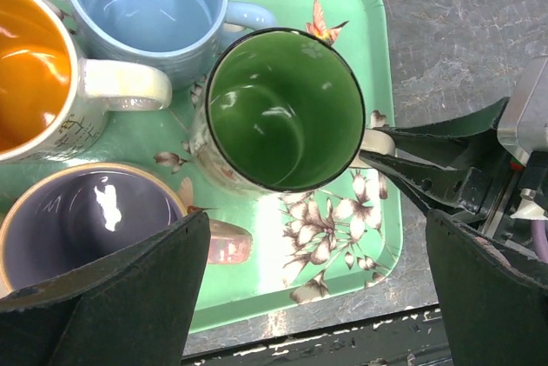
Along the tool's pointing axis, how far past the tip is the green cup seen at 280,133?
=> 145 mm
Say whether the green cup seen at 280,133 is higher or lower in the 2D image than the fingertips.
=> higher
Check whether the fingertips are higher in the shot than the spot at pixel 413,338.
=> yes
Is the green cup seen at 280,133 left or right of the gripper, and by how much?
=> 31 mm to the left
